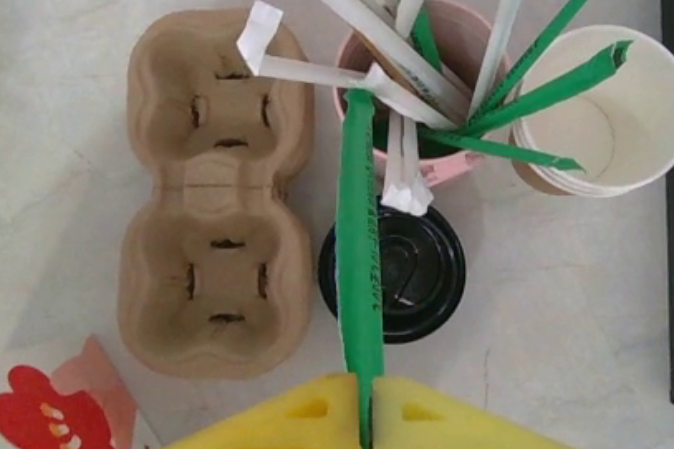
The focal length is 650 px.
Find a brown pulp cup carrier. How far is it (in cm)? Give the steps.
Location: (217, 277)
Edge pixels: (216, 10), (216, 376)
Apparent size = 376 - 10 = 366 px
True size ≈ 21.3 cm
Depth = focal length · true size / apparent size = 650 · 21.3 / 366 = 37.8 cm
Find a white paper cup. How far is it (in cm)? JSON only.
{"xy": [625, 128], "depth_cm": 40.1}
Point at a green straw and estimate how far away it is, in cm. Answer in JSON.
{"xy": [592, 72], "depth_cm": 26.0}
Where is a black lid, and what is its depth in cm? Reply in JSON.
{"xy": [423, 260], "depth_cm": 41.3}
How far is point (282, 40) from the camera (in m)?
0.386
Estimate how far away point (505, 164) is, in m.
0.449
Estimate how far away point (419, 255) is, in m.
0.414
